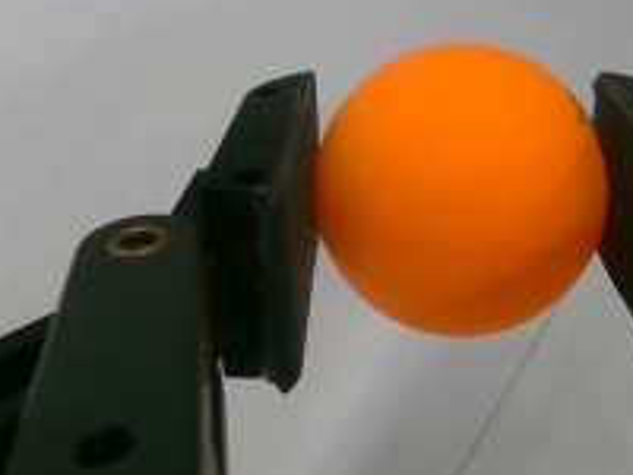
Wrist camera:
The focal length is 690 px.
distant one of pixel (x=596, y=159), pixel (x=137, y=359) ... pixel (x=596, y=159)
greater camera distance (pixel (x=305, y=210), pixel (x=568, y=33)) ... pixel (x=568, y=33)
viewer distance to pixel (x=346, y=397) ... 18.3 centimetres
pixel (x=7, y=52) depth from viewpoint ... 23.1 centimetres
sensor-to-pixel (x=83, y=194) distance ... 20.8 centimetres
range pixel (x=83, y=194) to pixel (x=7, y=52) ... 6.2 centimetres
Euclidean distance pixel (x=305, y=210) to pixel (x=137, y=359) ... 4.1 centimetres
